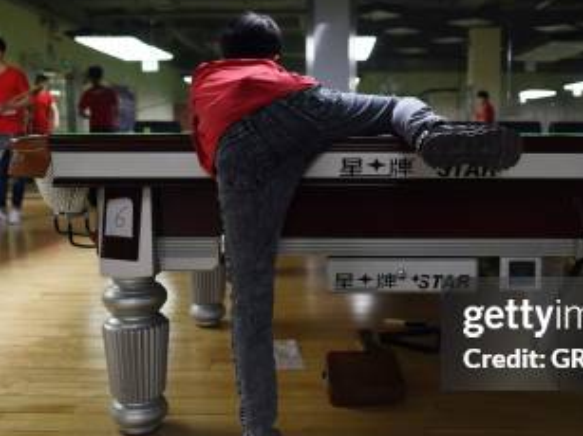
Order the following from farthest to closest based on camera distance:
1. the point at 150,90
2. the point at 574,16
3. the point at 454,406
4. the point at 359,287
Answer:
the point at 150,90 > the point at 574,16 > the point at 454,406 > the point at 359,287

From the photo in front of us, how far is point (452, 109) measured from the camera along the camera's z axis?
1056cm

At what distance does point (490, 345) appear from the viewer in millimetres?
2739

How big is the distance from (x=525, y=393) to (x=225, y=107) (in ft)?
5.14

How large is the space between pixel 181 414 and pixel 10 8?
10.9 meters

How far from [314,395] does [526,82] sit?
11649mm

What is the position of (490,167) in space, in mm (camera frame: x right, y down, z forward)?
(455, -115, 1436)

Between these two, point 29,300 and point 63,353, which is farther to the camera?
point 29,300

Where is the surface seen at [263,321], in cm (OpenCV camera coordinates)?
(-7, 26, 165)

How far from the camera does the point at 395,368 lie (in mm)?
2414

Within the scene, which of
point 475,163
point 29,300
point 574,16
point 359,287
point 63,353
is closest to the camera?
point 475,163

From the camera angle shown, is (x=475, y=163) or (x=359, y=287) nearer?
(x=475, y=163)

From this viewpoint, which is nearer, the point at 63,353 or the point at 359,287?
the point at 359,287

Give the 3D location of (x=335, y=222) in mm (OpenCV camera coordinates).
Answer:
(130, 13, 1871)

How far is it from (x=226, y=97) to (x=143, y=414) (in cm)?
105

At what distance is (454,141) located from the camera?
1390mm

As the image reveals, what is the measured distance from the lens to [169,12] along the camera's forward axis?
13.2 meters

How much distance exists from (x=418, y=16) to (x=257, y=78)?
29.8 feet

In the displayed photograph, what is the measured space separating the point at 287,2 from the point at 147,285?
35.9 feet

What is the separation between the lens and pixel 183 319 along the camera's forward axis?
3.34 metres

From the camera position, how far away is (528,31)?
1014cm

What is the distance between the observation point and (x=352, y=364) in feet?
8.04

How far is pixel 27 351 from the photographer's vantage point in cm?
288
